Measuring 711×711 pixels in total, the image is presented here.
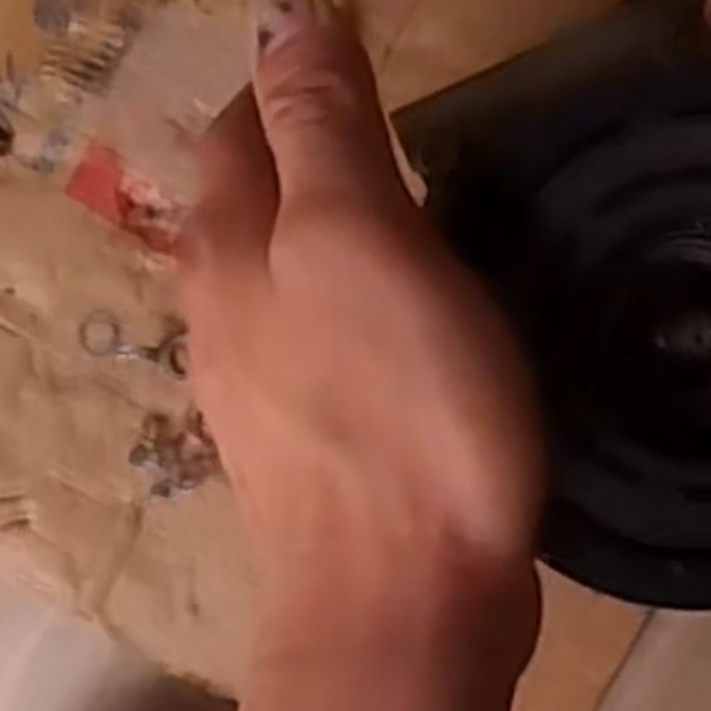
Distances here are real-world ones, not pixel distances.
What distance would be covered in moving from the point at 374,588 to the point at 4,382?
26.7 centimetres

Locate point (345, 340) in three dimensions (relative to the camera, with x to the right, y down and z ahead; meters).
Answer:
(-0.002, -0.003, 0.224)

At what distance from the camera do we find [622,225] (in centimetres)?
24.3

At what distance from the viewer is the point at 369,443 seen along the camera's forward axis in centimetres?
22.5

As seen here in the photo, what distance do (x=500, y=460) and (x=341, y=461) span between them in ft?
0.090

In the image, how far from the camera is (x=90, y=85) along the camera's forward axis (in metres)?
0.443

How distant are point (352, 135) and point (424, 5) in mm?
209

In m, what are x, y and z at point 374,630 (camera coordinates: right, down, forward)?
(0.003, 0.044, 0.215)

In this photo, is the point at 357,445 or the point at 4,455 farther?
the point at 4,455

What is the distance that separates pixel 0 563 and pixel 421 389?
10.87 inches

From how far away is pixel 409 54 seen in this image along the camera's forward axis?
1.429 feet

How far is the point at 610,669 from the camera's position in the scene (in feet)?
1.473

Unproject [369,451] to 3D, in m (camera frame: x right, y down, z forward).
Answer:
(0.002, 0.016, 0.225)

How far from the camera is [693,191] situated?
0.797 ft

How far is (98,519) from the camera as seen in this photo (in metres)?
0.453

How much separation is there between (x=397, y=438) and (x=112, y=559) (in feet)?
0.833

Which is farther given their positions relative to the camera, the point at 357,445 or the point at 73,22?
the point at 73,22

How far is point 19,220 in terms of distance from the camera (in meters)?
0.451

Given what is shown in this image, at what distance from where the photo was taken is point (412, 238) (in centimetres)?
23.2

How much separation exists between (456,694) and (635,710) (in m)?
0.260
